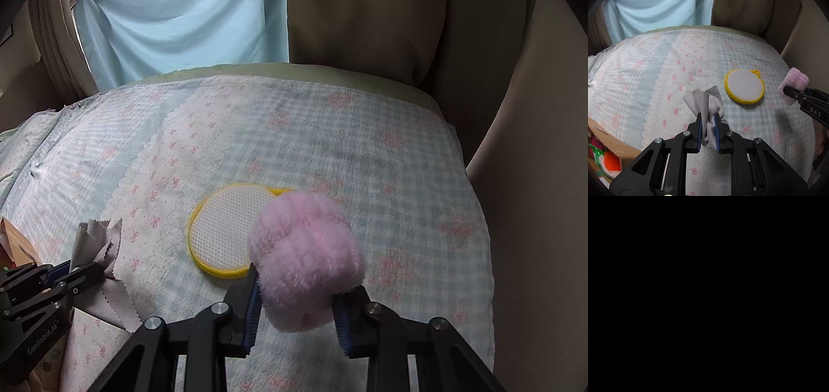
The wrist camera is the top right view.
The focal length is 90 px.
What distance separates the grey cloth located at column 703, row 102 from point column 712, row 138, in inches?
1.7
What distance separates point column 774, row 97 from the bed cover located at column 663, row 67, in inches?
13.8
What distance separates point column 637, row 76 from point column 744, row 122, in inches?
13.4
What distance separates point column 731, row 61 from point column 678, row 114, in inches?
9.0
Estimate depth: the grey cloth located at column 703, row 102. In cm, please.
11.1
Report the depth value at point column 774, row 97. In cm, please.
22.4
